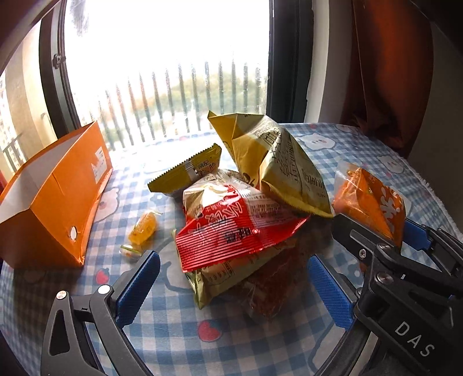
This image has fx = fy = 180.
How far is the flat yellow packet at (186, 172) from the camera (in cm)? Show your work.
Physical size ≈ 8.7 cm
Opposite edges: (154, 192), (221, 153)
Apparent size = √((221 − 154)² + (192 − 153)²) = 78 px
Distance from the camera = focal length × physical size ÷ apparent size = 180 × 8.7 ÷ 78 = 20.1 cm
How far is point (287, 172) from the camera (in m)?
0.159
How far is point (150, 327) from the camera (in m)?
0.127
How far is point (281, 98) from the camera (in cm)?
52.7
